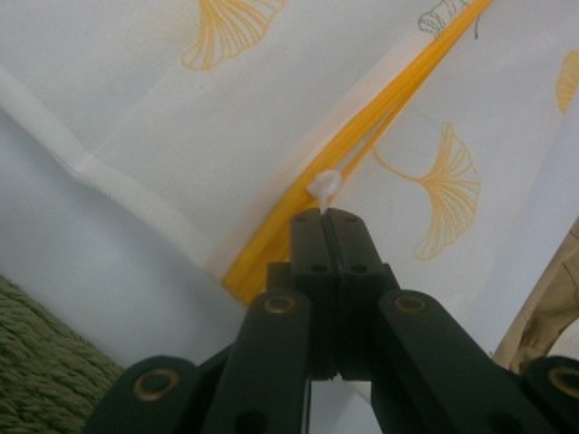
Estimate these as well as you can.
**I'm wondering how far the point at (31, 281) is from the point at (46, 371). (Unit: cm)**
4.5 cm.

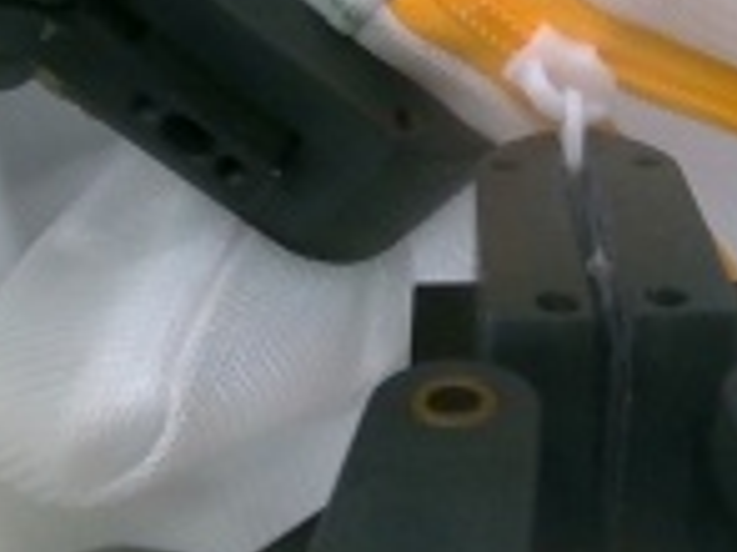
**I'm wondering how far the point at (107, 87) is from the point at (533, 253). (Unit: cm)**
6.1 cm.

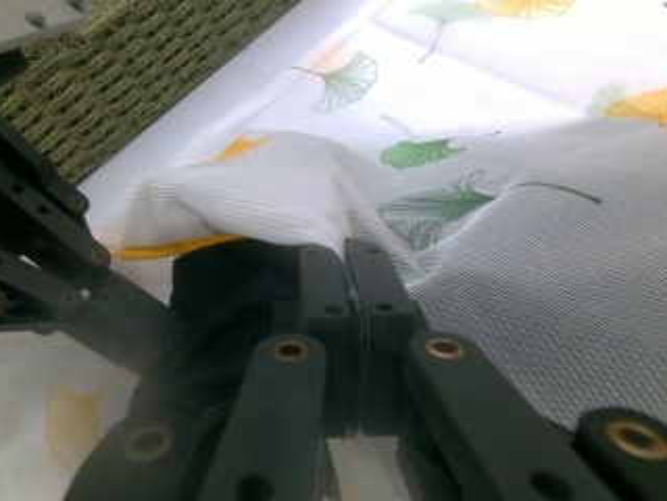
**I'm wondering how far the point at (376, 161) is from the point at (357, 224). (Unit: cm)**
8.9 cm.

